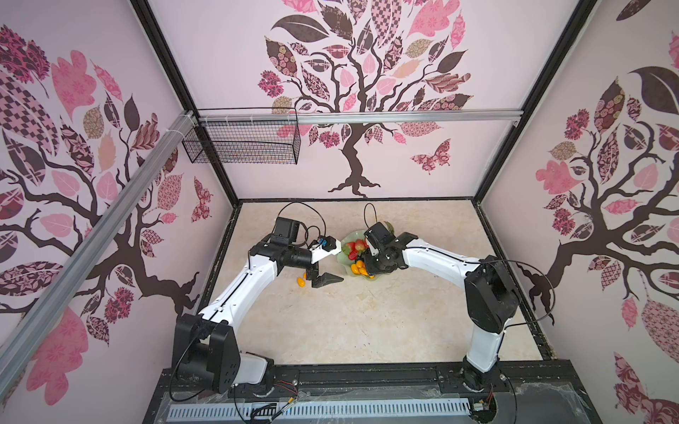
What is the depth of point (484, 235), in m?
1.103
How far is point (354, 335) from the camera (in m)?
0.848
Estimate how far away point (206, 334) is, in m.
0.458
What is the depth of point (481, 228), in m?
1.125
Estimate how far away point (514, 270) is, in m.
1.047
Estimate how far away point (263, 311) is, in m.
0.901
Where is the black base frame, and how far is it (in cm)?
(535, 391), 74.3 cm
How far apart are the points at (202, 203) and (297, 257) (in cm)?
56.4
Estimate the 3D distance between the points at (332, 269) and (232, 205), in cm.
61.8
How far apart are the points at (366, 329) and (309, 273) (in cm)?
31.0
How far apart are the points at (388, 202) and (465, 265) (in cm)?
73.4
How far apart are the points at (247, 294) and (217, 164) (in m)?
0.770
